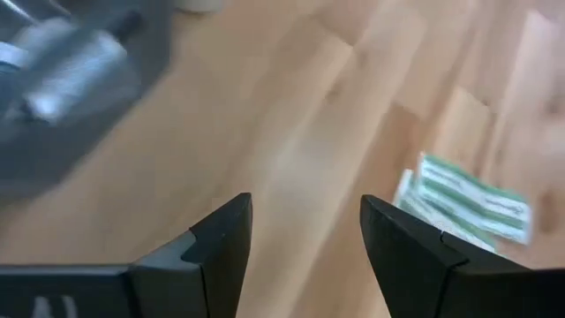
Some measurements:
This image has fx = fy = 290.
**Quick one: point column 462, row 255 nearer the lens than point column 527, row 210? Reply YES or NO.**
YES

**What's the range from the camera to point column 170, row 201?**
around 15.6 centimeters

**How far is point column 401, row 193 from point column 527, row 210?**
around 11.2 centimeters

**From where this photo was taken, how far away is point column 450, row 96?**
around 22.9 centimeters

